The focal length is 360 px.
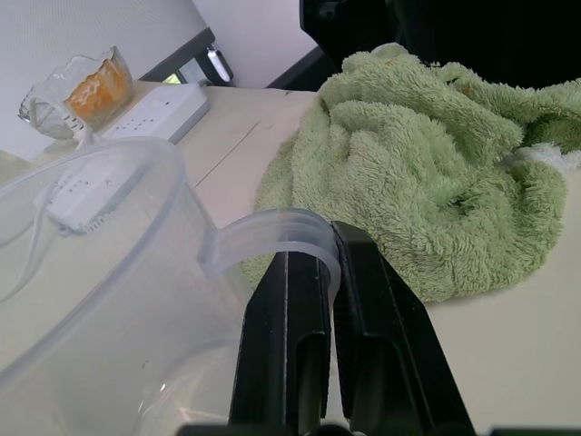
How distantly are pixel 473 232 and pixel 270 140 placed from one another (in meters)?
0.18

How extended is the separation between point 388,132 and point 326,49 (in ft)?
2.22

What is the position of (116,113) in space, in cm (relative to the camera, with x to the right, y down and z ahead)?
(-23.2, -14.7, 48.1)

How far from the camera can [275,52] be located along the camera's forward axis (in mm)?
840

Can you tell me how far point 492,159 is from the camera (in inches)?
5.83

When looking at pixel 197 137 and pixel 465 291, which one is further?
pixel 197 137

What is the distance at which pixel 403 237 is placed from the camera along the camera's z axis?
0.13 m

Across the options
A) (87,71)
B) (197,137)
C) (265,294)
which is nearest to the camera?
(265,294)

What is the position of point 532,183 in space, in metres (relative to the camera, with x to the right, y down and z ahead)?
(0.096, -0.015, 0.139)

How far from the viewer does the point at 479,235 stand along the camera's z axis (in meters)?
0.13

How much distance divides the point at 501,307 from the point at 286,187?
115 millimetres

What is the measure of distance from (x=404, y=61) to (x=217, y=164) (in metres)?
0.17

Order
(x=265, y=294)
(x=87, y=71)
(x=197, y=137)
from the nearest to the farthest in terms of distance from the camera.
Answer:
1. (x=265, y=294)
2. (x=197, y=137)
3. (x=87, y=71)

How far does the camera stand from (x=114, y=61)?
45.7cm

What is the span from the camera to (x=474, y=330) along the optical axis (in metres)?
0.13

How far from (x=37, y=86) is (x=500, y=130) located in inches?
23.26

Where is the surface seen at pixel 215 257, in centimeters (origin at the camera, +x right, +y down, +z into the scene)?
(-1.6, 0.8, 8.1)

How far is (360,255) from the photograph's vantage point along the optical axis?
0.07 metres

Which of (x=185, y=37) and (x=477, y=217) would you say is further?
(x=185, y=37)

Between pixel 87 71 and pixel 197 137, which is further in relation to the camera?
pixel 87 71

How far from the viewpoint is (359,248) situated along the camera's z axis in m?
0.08

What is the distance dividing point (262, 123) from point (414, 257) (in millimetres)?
205

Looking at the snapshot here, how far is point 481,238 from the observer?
126mm
